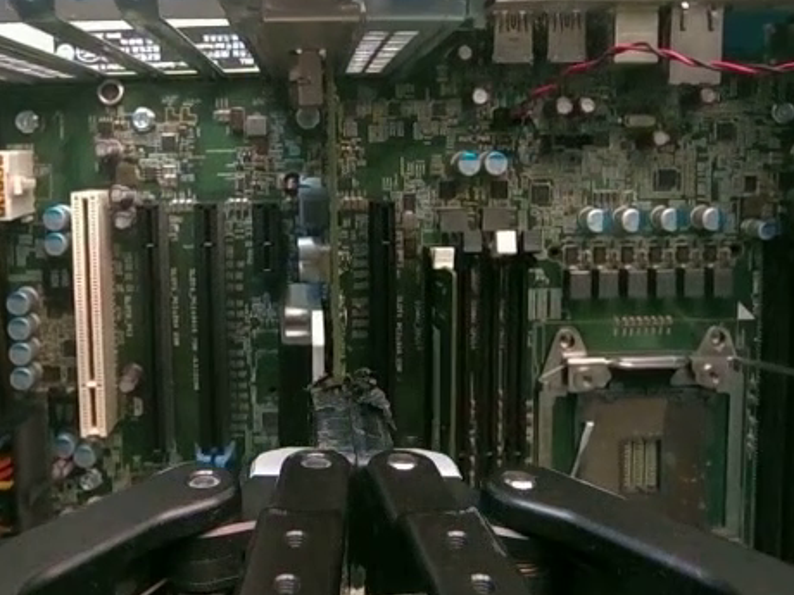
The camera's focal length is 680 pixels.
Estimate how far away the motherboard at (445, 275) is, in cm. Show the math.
True size ≈ 27.4 cm
Endpoints: (9, 255), (761, 290)
Size in pixels = sqrt((761 - 9)^2 + (290 - 255)^2) = 753 px
Depth = focal length * true size / size in pixels = 680 * 27.4 / 753 = 24.7 cm
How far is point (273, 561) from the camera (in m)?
0.080
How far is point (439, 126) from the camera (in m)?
0.243
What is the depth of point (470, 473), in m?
0.248
